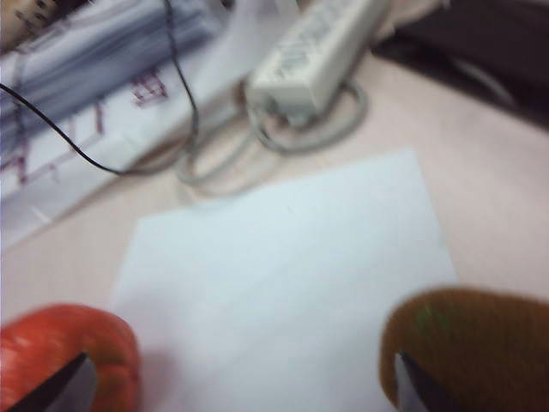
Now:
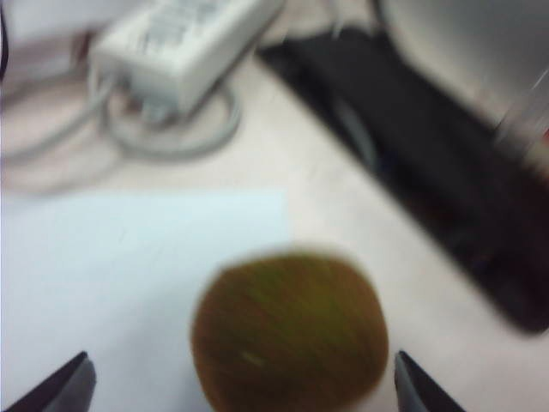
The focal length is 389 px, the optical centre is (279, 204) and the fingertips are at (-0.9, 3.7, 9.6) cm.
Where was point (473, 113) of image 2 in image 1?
out of view
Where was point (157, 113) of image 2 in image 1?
[299, 119]
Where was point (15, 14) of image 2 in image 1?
[194, 87]
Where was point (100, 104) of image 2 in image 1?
[258, 126]
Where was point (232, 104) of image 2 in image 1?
[358, 94]
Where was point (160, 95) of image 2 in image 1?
[300, 106]
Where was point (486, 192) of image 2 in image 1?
out of view
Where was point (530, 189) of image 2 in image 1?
out of view
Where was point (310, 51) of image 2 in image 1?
[421, 29]
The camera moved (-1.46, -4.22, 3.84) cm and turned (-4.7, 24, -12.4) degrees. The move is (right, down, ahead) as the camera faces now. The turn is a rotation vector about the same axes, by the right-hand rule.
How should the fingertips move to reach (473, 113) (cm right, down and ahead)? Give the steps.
Same point in image 1: out of view, so can't triangulate
Depth by eye ~ 28.0 cm
Right of the camera = (x - centre x) * depth / focal length = (473 - 279) * 28.0 / 389 = 14.0 cm
Down from the camera = (y - centre y) * depth / focal length = (113 - 204) * 28.0 / 389 = -6.6 cm
From the fingertips = (right, down, depth) - fingertips = (14.0, -6.6, 28.0) - (-0.9, 3.7, 9.6) = (14.9, -10.3, 18.4) cm
Would closing now pinch that exact spot? no
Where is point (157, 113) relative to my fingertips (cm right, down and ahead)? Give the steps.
Same point in image 1: (299, 119)
Lens distortion: small
With the camera's turn undone = (299, 119) rotated by (4.7, -24, 12.4) degrees = (153, 67)
Disparity in y = 67 - 113 = -46 px
Pixels from centre = 67 - 204 = -137 px
Depth = (focal length * move down - pixels from centre * move ahead) / disparity = (389 * (-4.22) - (-137) * 3.84) / (-46) = (-1641.58 - (-526.08)) / (-46) = -1115.5 / (-46) = 24.2 cm
Right of the camera = (x - centre x) * depth / focal length = (157 - 279) * 24.2 / 389 = -7.6 cm
Down from the camera = (y - centre y) * depth / focal length = (113 - 204) * 24.2 / 389 = -5.7 cm
From the fingertips = (right, down, depth) - fingertips = (-7.6, -5.7, 24.2) - (-0.9, 3.7, 9.6) = (-6.7, -9.4, 14.6) cm
Would closing now pinch that exact spot? no
